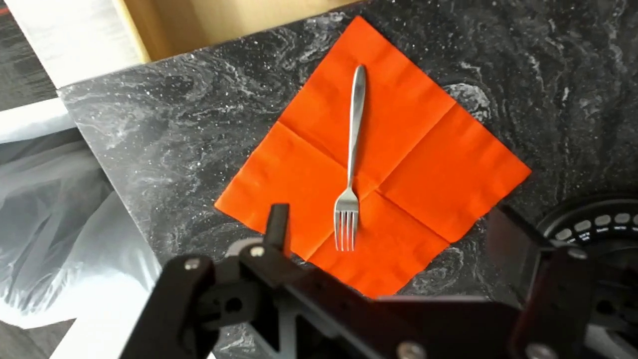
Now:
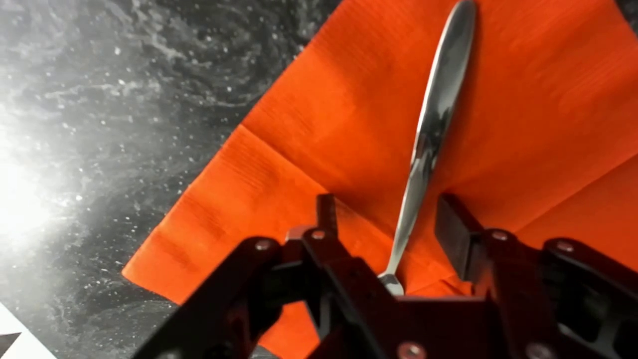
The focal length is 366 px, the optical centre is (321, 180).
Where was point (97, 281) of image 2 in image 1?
[200, 213]
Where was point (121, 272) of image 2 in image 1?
[214, 205]
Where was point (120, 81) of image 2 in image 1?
[226, 105]
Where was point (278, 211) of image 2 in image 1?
[294, 161]
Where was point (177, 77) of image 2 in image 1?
[250, 102]
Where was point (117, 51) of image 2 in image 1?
[227, 93]
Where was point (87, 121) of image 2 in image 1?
[209, 125]
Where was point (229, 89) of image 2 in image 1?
[272, 105]
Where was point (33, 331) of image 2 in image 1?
[156, 253]
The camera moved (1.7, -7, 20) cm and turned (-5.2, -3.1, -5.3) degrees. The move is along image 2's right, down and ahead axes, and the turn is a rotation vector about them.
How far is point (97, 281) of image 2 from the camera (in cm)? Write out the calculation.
In image 1: (200, 213)
Lens distortion: small
Without the rotation = (200, 213) rotated by (5.2, 3.1, 5.3) degrees = (221, 169)
Shift in x = 221 − 97 = 124 px
Pixels from centre = 221 − 321 = -100 px
Depth = (focal length × move right − pixels from centre × move ahead) ÷ shift = (366 × 1.7 − (-100) × 20) ÷ 124 = (622.2 − (-2000)) ÷ 124 = 2622.2 ÷ 124 = 21.1 cm
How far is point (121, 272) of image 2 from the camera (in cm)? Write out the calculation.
In image 1: (214, 205)
Lens distortion: small
Without the rotation = (214, 205) rotated by (5.2, 3.1, 5.3) degrees = (235, 163)
Shift in x = 235 − 121 = 114 px
Pixels from centre = 235 − 321 = -86 px
Depth = (focal length × move right − pixels from centre × move ahead) ÷ shift = (366 × 1.7 − (-86) × 20) ÷ 114 = (622.2 − (-1720)) ÷ 114 = 2342.2 ÷ 114 = 20.5 cm
